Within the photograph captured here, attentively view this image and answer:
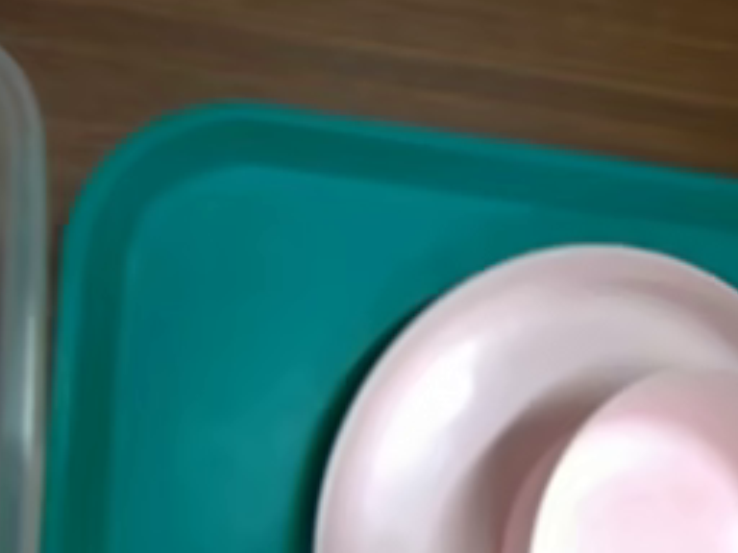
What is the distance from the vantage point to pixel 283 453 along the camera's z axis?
27.1 cm

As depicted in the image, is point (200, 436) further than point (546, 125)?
No

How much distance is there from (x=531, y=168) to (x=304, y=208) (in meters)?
0.072

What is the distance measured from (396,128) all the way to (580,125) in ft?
0.236

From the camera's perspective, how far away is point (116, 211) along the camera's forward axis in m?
0.267

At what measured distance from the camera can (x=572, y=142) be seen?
0.318 m

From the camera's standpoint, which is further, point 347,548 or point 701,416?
point 701,416

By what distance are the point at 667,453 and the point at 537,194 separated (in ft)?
0.310

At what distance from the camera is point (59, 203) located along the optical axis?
0.275m

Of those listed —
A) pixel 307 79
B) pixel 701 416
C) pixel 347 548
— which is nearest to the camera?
pixel 347 548

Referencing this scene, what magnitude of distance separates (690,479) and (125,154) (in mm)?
195

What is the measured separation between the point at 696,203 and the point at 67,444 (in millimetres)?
209

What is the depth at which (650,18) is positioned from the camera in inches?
13.23

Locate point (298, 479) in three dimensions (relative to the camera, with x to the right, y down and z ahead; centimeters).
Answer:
(-1.9, 5.8, 27.0)

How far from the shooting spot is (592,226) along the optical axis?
310 mm

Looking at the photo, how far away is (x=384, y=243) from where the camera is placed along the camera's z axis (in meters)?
0.292

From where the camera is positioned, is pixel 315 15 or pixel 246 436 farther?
pixel 315 15

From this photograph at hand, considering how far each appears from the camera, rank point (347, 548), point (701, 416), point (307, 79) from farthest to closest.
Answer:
point (307, 79) → point (701, 416) → point (347, 548)

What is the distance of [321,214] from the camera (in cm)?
28.9

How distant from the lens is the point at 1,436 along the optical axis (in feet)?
0.532

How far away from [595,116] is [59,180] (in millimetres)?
170

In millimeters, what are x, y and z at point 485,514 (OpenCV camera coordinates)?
(35, 71, 275)

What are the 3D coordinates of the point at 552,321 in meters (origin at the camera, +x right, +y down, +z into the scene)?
(0.057, 0.014, 0.289)
